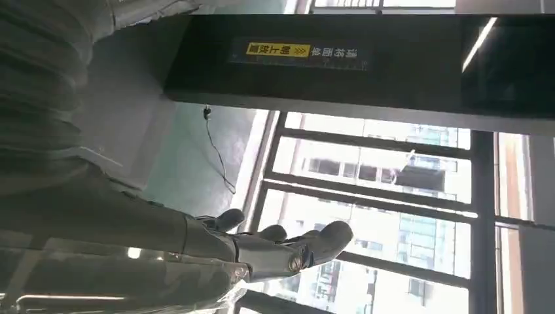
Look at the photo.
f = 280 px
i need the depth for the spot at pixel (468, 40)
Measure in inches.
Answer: About 11.1 inches from the camera.
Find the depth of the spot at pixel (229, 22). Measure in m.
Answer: Somewhere near 0.383 meters.
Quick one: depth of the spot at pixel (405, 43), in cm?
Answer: 30.0 centimeters.
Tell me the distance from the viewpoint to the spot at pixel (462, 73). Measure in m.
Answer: 0.274 meters, roughly.
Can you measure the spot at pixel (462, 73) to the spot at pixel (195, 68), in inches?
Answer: Close to 12.1 inches.
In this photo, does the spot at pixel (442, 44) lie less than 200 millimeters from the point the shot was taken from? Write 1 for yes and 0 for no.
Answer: 0
